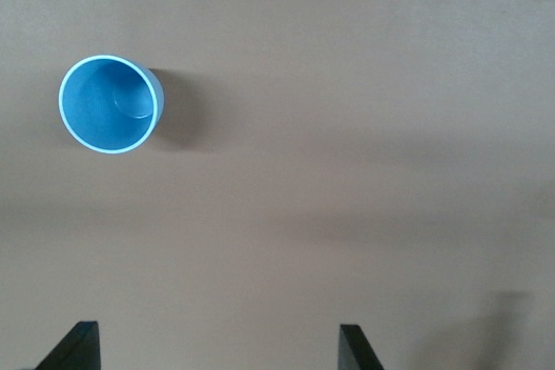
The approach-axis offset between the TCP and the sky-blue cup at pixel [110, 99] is 27.1 centimetres.
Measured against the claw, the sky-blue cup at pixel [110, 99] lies left.
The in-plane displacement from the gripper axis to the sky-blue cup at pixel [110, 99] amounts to 13.0 centimetres to the left and 11.8 centimetres up.
